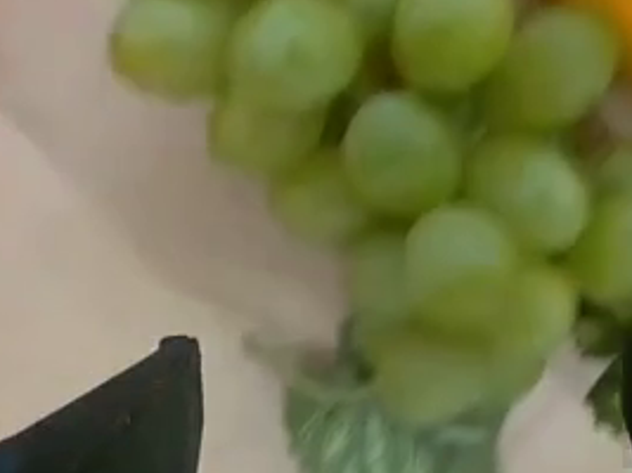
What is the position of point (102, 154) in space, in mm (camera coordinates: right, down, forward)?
(-45, -17, 164)

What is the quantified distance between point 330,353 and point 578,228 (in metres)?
0.070

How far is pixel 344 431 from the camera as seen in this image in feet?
0.545

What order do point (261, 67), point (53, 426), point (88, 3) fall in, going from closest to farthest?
point (53, 426) → point (261, 67) → point (88, 3)

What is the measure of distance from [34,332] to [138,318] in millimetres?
23

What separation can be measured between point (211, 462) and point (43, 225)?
6.6 centimetres

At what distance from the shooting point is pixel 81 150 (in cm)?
16.4

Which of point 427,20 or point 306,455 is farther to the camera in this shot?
point 306,455

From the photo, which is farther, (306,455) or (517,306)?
(306,455)

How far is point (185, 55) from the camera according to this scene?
0.388 ft

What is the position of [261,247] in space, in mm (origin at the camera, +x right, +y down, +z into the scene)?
(-12, 2, 169)

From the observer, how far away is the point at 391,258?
126mm

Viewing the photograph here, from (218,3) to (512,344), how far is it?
7.2 centimetres

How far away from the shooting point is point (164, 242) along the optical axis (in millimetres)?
168

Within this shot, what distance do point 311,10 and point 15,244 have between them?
0.092 metres

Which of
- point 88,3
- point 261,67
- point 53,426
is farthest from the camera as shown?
point 88,3

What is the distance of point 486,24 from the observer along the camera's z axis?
0.113 metres

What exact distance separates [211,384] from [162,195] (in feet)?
0.146

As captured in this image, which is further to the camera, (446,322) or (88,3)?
(88,3)

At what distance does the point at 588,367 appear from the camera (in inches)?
6.93

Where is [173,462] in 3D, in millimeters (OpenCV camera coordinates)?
(-17, 27, 91)

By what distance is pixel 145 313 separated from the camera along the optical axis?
17.2cm

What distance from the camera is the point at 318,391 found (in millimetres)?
162
